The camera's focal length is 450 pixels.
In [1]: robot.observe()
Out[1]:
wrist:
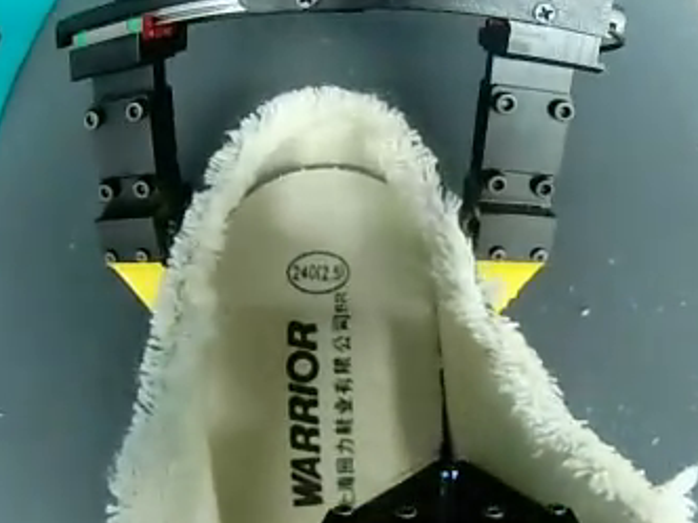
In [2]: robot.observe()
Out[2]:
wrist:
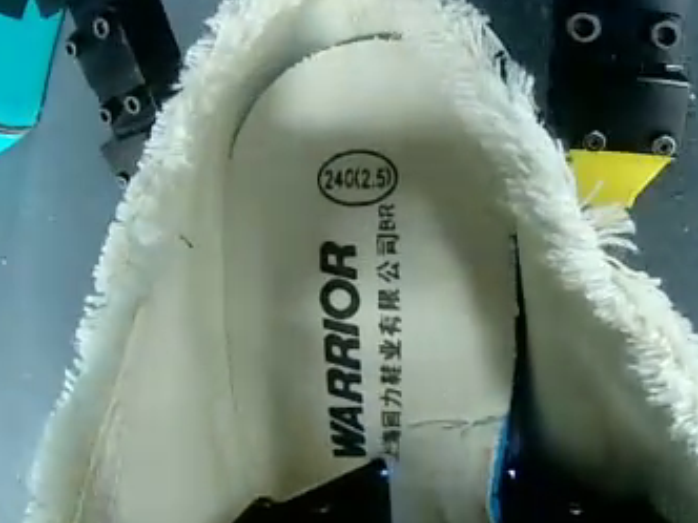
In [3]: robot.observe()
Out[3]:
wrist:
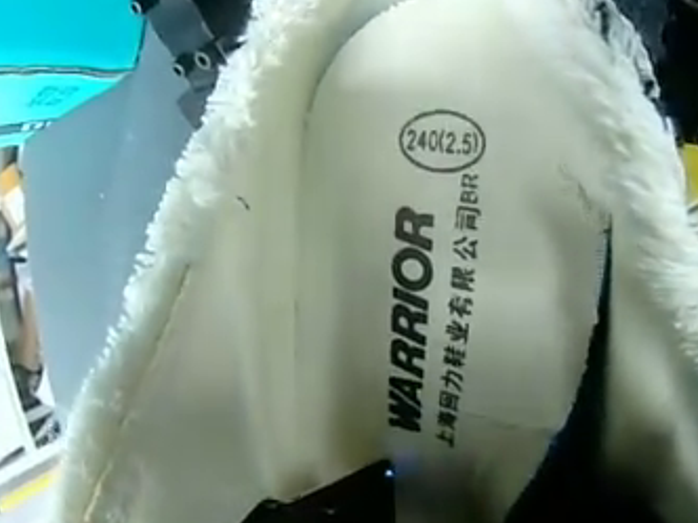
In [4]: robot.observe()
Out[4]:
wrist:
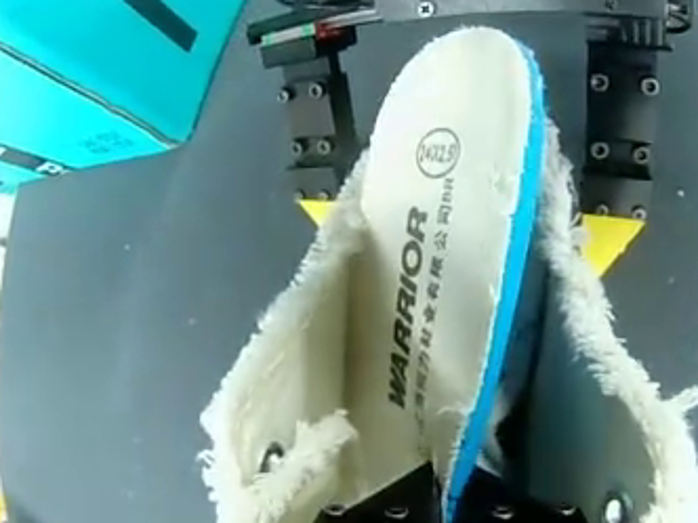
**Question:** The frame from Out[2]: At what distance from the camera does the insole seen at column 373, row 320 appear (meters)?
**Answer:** 0.091 m

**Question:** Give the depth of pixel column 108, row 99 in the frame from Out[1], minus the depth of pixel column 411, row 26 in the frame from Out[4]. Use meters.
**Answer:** -0.101 m

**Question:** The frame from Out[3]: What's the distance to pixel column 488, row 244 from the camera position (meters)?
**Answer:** 0.071 m

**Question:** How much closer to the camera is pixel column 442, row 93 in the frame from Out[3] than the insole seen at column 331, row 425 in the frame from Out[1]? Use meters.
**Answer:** 0.044 m

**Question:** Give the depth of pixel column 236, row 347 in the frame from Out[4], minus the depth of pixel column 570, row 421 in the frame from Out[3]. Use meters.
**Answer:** 0.135 m

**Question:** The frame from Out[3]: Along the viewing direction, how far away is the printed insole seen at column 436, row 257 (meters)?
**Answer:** 0.075 m

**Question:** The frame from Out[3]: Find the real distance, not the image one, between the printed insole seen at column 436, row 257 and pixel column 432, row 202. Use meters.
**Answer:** 0.009 m

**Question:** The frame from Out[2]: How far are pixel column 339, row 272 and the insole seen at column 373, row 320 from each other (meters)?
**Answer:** 0.012 m

